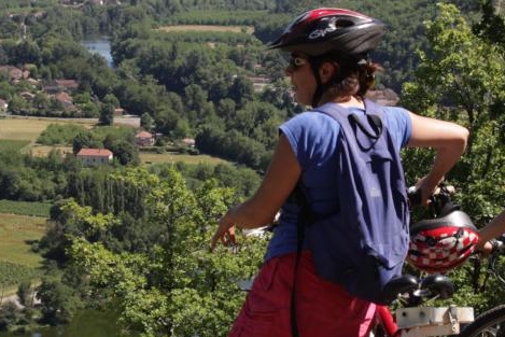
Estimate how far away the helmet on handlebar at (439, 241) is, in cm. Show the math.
Endpoints: (410, 241), (480, 241)
Actual size ≈ 18.4 cm
Size in the image = 480 - 410 = 70 px
Focal length ≈ 1040 px
Depth = focal length * actual size / size in the image = 1040 * 18.4 / 70 = 273.4 cm
